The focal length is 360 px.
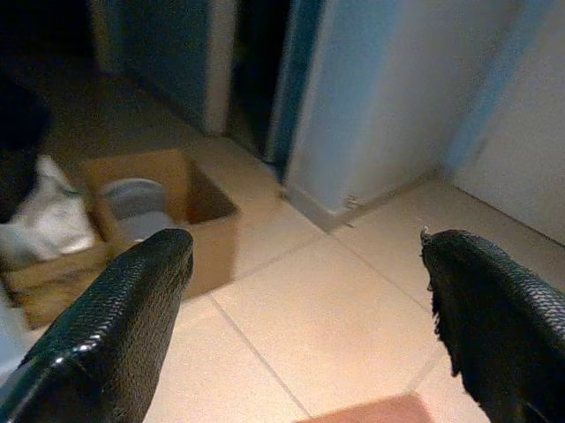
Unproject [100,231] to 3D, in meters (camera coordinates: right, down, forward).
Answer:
(-0.458, 0.061, 0.894)

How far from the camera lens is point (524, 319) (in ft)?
0.204

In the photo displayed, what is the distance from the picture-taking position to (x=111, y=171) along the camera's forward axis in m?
0.968

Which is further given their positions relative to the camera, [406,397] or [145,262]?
[406,397]

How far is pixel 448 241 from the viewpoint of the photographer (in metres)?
0.087

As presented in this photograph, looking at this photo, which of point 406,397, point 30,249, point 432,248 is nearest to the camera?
point 432,248

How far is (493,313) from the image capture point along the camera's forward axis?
0.070m

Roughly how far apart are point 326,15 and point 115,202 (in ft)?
2.600

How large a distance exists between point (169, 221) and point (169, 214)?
13.6cm

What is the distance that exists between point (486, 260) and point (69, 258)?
2.922 feet

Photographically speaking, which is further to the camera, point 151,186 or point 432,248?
point 151,186

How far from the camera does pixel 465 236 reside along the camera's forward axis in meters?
0.085

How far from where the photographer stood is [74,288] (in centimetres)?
84.6

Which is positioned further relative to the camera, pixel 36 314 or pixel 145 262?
pixel 36 314

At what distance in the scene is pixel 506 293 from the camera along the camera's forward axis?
0.067 meters

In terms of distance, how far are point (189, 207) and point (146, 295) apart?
109.0 cm

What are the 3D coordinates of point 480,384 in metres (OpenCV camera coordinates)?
(0.042, 0.038, 0.076)

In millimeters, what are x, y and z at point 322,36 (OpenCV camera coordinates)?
(120, -512, 1070)

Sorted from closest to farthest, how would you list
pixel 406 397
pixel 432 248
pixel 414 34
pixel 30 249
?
pixel 432 248
pixel 30 249
pixel 406 397
pixel 414 34

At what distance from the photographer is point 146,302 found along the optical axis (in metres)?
0.067

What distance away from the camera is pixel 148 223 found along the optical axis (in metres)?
0.954

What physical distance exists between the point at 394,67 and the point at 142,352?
107.8 centimetres

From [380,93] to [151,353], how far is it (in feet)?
3.519
